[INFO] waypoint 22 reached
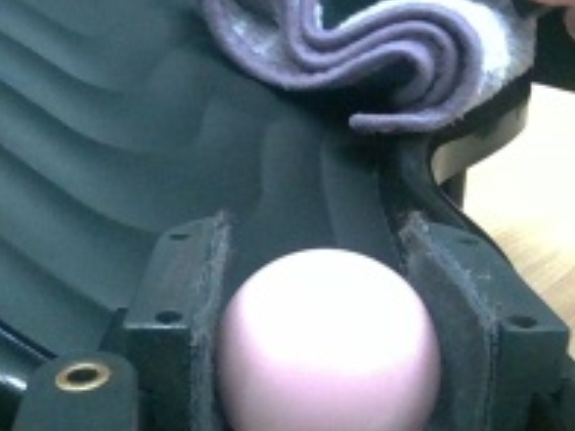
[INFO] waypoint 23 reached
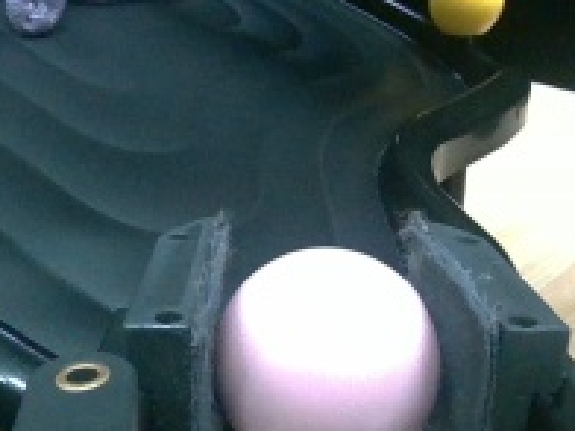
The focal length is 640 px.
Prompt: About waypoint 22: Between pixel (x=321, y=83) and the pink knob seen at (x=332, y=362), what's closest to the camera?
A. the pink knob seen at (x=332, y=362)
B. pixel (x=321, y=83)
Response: A. the pink knob seen at (x=332, y=362)

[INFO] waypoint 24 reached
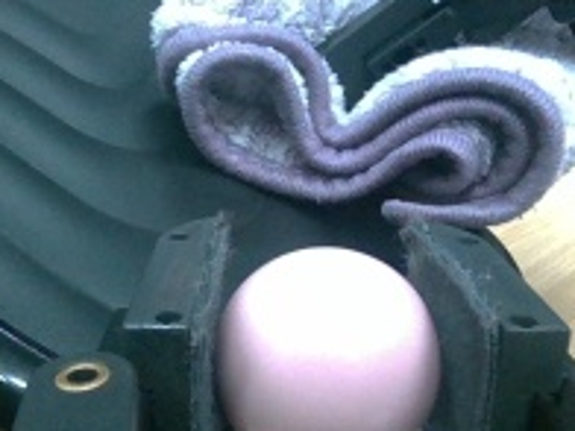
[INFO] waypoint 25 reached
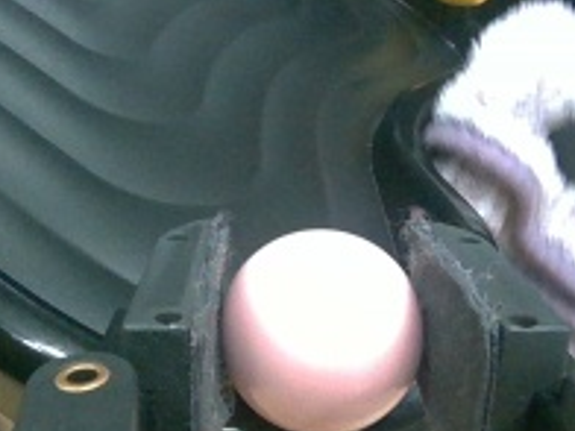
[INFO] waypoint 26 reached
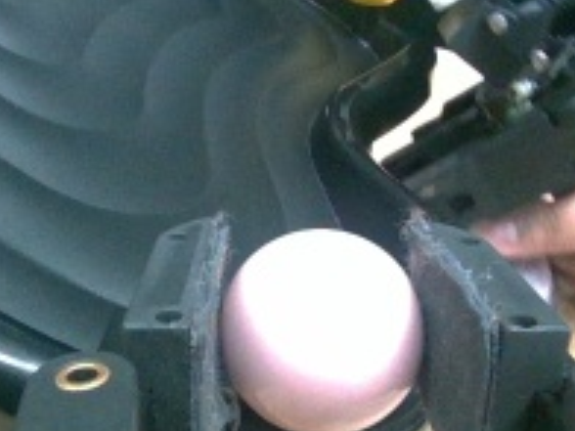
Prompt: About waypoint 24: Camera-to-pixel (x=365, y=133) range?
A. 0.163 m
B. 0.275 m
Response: A. 0.163 m

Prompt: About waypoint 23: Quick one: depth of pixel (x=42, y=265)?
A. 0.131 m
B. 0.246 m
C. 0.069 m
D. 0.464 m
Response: A. 0.131 m

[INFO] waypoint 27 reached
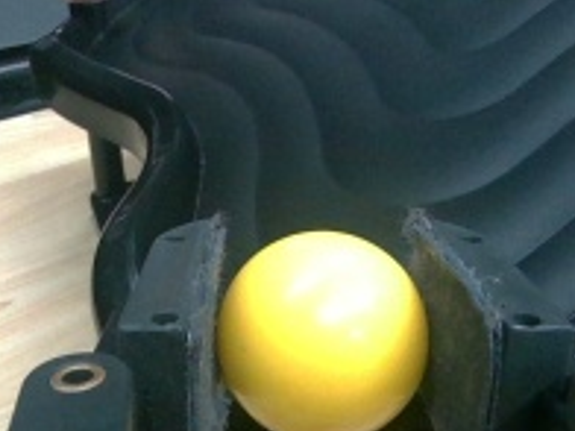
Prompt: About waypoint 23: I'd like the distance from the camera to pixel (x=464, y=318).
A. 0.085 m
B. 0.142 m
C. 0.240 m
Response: A. 0.085 m

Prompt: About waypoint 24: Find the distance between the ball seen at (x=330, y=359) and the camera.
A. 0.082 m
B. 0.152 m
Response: A. 0.082 m

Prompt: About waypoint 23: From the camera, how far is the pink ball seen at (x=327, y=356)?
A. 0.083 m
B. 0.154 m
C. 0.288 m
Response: A. 0.083 m

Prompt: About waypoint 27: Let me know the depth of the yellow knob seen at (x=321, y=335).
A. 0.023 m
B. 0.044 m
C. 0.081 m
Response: C. 0.081 m

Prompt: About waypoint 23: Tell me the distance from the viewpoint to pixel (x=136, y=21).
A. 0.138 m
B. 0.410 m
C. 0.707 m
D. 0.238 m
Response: D. 0.238 m

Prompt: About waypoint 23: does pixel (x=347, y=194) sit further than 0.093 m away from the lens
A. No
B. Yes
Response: B. Yes

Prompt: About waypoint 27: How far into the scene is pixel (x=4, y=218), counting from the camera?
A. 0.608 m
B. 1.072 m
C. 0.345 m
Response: C. 0.345 m

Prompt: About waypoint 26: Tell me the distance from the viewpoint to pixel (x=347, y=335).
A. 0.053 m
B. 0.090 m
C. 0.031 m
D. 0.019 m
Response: B. 0.090 m

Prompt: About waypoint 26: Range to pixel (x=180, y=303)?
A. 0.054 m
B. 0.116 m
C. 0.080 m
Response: C. 0.080 m

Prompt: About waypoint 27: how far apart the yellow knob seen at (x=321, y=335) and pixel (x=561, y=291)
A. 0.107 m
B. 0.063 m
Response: B. 0.063 m

